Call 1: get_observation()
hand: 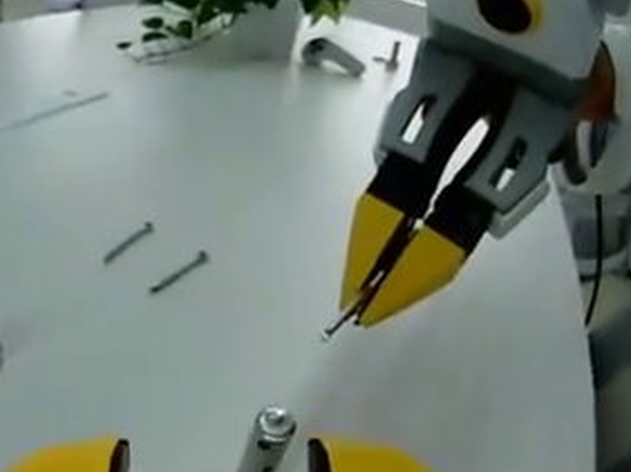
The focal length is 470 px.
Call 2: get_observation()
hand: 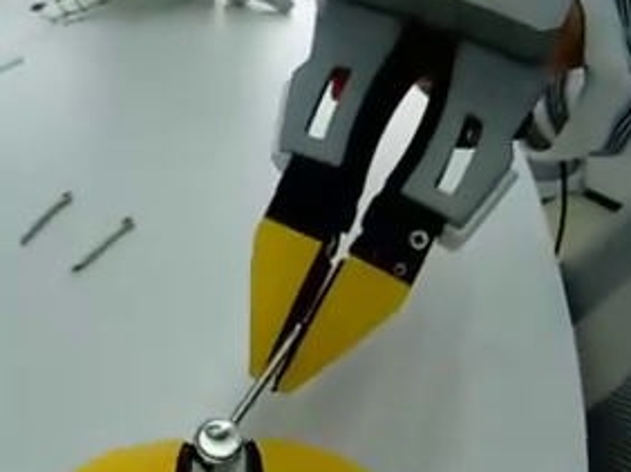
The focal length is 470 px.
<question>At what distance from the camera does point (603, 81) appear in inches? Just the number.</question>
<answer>6.5</answer>
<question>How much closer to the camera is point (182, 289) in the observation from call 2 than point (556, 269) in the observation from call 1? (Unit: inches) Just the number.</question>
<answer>7.2</answer>
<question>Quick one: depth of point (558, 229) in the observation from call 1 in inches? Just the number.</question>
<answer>19.9</answer>
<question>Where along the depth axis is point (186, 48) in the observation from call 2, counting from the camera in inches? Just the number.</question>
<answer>21.5</answer>
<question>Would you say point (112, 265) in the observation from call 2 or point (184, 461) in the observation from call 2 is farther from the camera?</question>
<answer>point (112, 265) in the observation from call 2</answer>
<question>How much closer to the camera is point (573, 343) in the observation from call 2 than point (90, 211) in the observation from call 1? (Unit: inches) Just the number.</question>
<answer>1.9</answer>
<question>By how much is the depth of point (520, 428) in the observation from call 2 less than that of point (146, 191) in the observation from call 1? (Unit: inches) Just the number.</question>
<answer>5.8</answer>
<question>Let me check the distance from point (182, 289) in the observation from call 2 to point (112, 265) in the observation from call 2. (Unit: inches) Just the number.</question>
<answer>1.6</answer>
